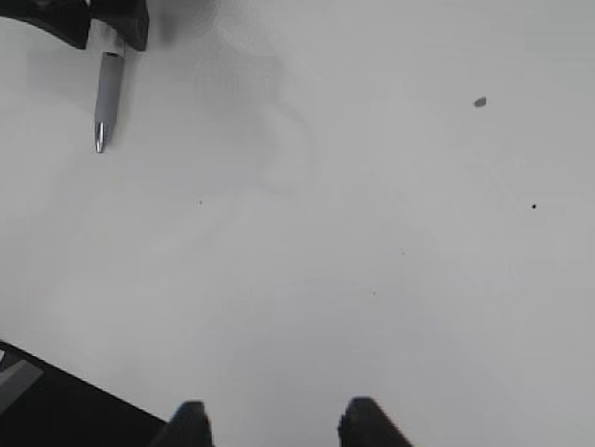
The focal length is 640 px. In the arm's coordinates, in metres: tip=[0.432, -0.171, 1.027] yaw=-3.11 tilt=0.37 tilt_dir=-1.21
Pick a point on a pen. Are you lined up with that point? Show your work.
Pen: at (112, 65)
Spot straight below the gripper: (317, 297)
Error right in the picture ≈ -0.118 m
Error up in the picture ≈ 0.132 m
Picture right, in the arm's axes = (cos(yaw), sin(yaw)) = (cos(-3.11), sin(-3.11)) = (-1.000, -0.032)
Picture up, in the arm's axes = (-sin(yaw), cos(yaw)) = (0.032, -1.000)
Move = error right × picture right + error up × picture up = -0.118 × (-1.000, -0.032) + 0.132 × (0.032, -1.000) = (0.122, -0.128) m
Goal = tip + move = (0.432, -0.171) + (0.122, -0.128) = (0.554, -0.299) m
Length of the move = √(0.122² + (-0.128)²) = 0.177 m
Lined up (within 0.02 m)? 0.177 ≥ 0.02, so no
